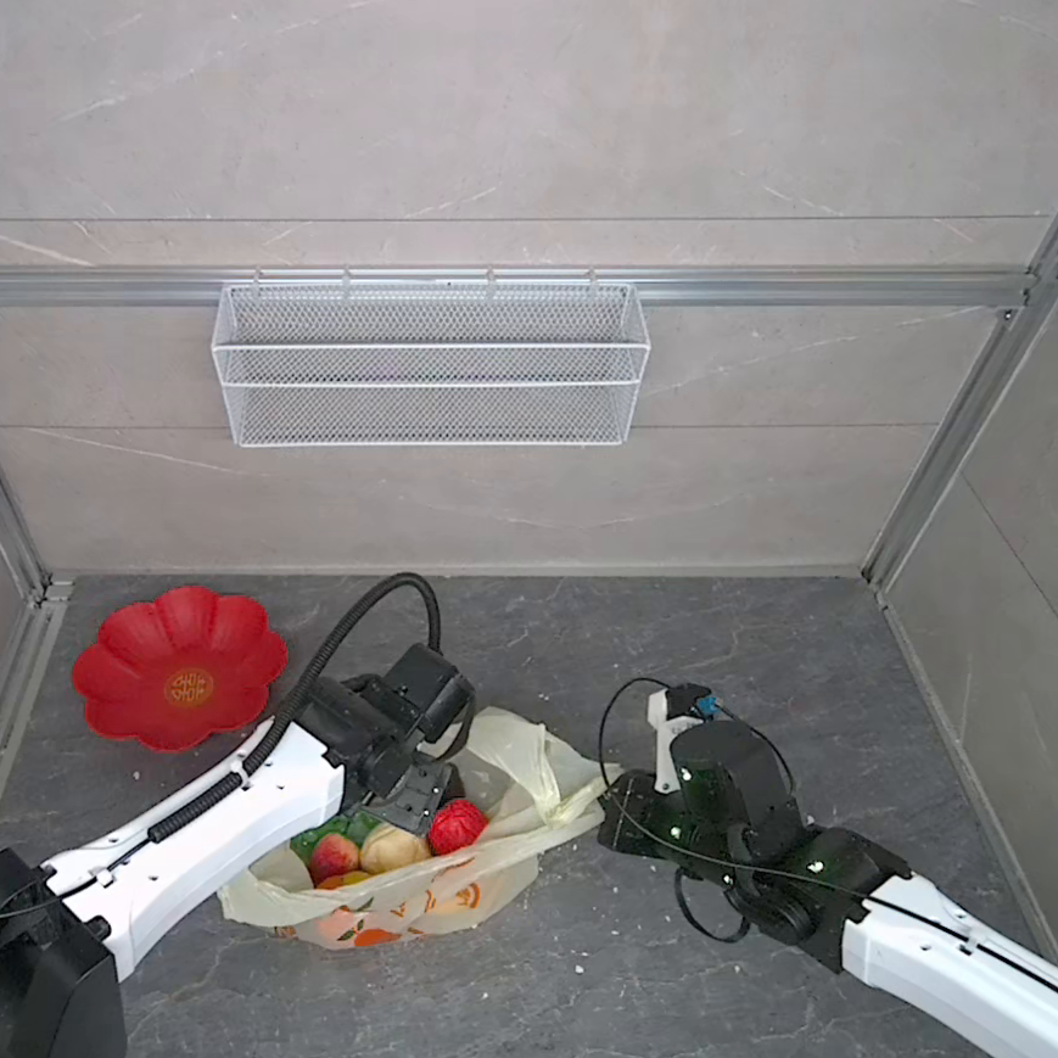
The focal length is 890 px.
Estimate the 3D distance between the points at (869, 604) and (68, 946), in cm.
115.9
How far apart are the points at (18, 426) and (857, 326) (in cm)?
98.0
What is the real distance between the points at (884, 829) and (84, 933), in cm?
87.7
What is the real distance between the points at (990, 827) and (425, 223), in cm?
93.2
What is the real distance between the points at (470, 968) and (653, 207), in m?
0.779
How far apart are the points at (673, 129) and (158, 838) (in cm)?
78.0
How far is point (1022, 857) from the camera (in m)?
1.014
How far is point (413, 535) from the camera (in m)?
1.199
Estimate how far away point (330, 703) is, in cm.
59.3
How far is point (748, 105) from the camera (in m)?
0.814
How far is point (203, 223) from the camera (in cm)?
89.1
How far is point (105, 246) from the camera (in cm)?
91.3
